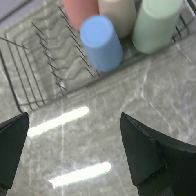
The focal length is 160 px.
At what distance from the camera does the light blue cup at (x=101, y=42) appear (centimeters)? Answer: About 27.8 centimeters
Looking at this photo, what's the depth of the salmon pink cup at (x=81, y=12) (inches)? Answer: About 13.7 inches
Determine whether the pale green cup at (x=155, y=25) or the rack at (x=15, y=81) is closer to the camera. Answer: The pale green cup
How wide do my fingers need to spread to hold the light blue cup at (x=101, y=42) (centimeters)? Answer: About 6.5 centimeters
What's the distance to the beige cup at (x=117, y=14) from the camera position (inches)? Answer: About 11.7 inches
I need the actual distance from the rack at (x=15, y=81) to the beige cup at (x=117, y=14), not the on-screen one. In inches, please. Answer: About 14.3 inches
